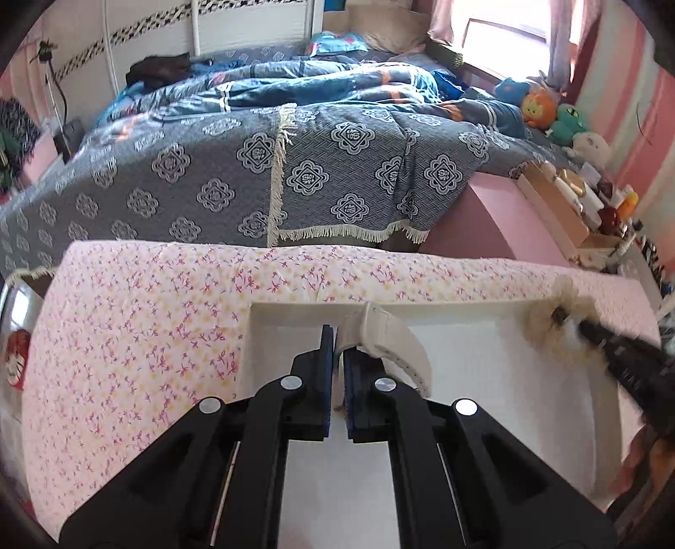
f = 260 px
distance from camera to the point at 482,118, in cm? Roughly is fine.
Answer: 61
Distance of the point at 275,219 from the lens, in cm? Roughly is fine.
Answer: 54
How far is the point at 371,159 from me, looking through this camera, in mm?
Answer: 470
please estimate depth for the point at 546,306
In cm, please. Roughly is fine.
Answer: 17
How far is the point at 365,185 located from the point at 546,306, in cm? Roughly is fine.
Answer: 42
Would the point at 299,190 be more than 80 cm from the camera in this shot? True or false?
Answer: false
